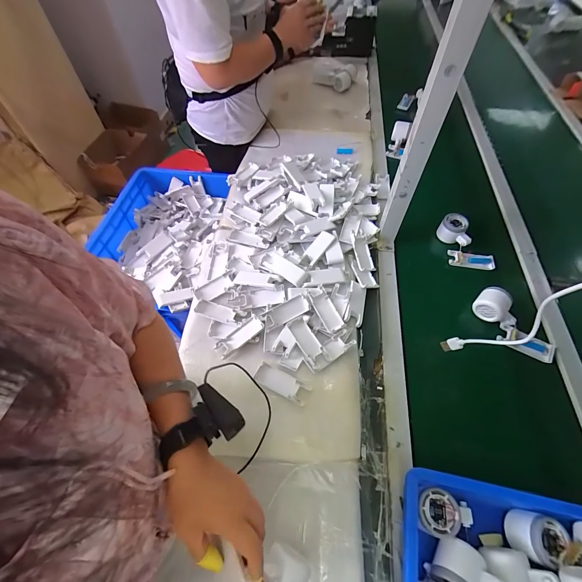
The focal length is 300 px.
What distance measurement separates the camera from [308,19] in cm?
76.0

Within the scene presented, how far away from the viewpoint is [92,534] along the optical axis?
0.236m

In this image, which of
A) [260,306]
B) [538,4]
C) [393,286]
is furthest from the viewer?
[538,4]

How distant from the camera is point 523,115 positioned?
6.904ft

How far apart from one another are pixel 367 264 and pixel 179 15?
704 mm

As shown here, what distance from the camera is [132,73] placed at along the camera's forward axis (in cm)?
90.8

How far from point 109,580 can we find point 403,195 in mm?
700

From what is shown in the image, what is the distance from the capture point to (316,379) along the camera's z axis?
545 millimetres

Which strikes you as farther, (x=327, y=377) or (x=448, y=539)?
(x=327, y=377)

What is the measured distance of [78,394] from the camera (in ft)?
0.765

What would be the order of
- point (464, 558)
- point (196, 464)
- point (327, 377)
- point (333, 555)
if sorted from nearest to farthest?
1. point (196, 464)
2. point (464, 558)
3. point (333, 555)
4. point (327, 377)

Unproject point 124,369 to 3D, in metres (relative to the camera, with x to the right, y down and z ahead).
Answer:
(-0.156, 0.074, 0.277)

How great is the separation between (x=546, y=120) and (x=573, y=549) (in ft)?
8.515

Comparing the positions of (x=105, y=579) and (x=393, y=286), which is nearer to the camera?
(x=105, y=579)

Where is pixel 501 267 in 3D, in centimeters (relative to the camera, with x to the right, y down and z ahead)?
(49.4, -5.5, 69.5)

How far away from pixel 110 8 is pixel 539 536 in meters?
1.395

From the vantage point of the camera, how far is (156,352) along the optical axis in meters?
0.380

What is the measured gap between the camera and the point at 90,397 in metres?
0.242

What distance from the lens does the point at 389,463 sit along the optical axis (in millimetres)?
491

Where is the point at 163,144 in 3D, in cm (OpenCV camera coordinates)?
(-45.5, -52.6, 106.0)

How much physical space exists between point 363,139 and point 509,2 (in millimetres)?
1888

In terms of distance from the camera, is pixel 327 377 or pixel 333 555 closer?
pixel 333 555

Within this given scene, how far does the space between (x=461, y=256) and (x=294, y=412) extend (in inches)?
21.22
